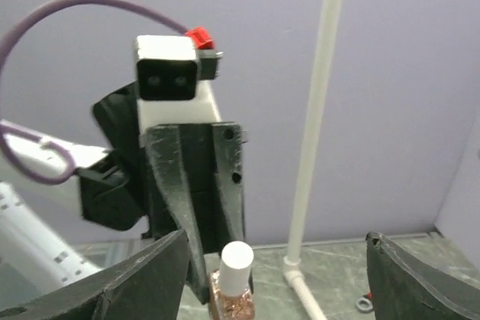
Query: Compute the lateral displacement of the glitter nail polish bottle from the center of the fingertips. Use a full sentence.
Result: Seen from the wrist camera, the glitter nail polish bottle is offset from the fingertips by 1.0 in left.
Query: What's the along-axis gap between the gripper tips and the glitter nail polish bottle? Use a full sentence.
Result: The remaining forward travel before the fingers are even with the glitter nail polish bottle is 0.2 in.
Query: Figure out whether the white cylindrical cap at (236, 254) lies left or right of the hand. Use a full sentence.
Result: In this image, the white cylindrical cap at (236, 254) sits on the gripper's left.
